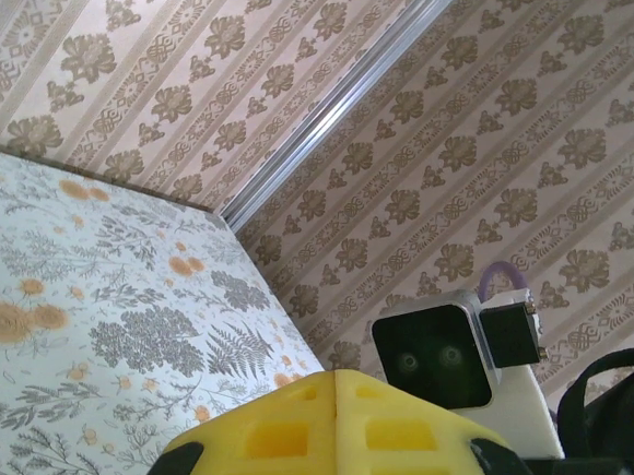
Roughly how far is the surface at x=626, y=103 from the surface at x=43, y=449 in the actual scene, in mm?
846

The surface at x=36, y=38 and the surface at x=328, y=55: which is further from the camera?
surface at x=328, y=55

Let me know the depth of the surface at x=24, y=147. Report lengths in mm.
596

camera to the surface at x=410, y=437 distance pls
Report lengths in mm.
71

